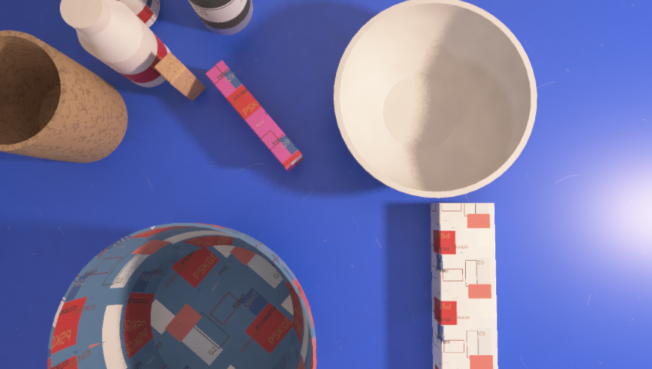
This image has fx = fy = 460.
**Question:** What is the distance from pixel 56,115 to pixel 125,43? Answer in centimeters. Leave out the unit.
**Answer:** 7.5

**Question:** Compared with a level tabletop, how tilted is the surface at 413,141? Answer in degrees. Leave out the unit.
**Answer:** 0

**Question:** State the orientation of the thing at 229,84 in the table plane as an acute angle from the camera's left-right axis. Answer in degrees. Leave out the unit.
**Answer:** 50

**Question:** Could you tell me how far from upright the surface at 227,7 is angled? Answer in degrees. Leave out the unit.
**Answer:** 0

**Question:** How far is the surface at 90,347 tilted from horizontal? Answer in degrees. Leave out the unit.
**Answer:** 82

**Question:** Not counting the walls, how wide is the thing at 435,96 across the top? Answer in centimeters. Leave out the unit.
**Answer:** 15.7

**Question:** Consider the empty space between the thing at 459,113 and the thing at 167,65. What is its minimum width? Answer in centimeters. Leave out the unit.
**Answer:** 12.4

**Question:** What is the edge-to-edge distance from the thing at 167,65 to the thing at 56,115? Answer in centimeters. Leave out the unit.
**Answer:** 5.1

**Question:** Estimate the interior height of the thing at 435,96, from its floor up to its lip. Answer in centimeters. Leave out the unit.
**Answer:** 6.1

